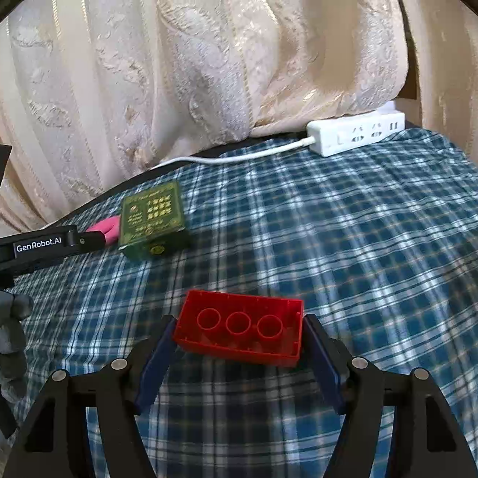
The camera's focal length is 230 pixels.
**For the blue-and-white checked cloth at column 385, row 236 to end up at the dark green box at column 152, row 218, does it shift right or left?
[A] left
[B] right**
[A] left

**right or left: where does the dark green box at column 152, row 218 have to go to get to the red plastic brick at column 254, row 329?
[A] left
[B] right**
[B] right

**Would getting the white power strip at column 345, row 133 to the red plastic brick at column 254, row 329 involve moving it closer to the camera or farther from the camera?
[A] closer
[B] farther**
[A] closer

**From the camera's point of view, does the white power strip need to move closer or farther to get to the blue-and-white checked cloth at column 385, row 236?
[A] farther
[B] closer**
[B] closer

**With respect to the white power strip, does the blue-and-white checked cloth at column 385, row 236 appear down or up in the frame?
[A] up
[B] down**
[B] down

**Look at the red plastic brick at column 254, row 329: is the white power strip to its left or its right in the photo?
[A] left
[B] right**
[B] right

**which direction in depth does the dark green box at column 152, row 218 travel to get to the red plastic brick at column 254, row 329: farther from the camera or closer to it?
[A] farther
[B] closer**
[B] closer

**In the image, to move the blue-and-white checked cloth at column 385, row 236 to the red plastic brick at column 254, row 329, is the direction down or up?
[A] up
[B] down**
[B] down

